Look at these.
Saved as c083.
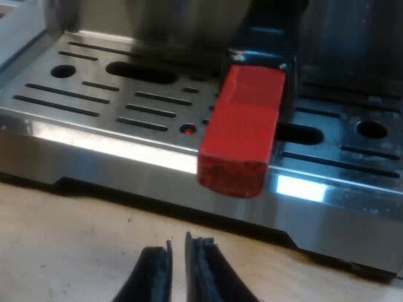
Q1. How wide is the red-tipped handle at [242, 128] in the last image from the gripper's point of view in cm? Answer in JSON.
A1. {"estimate_cm": 2.2}

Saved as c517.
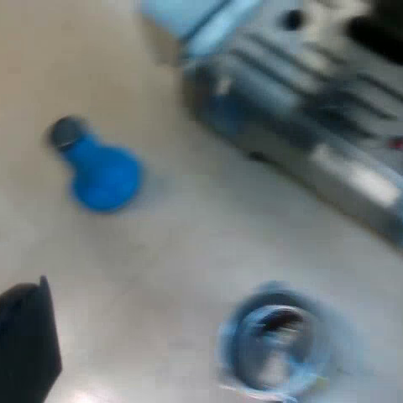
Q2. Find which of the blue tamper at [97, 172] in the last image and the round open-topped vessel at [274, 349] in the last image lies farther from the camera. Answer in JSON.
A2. {"estimate": "blue tamper"}

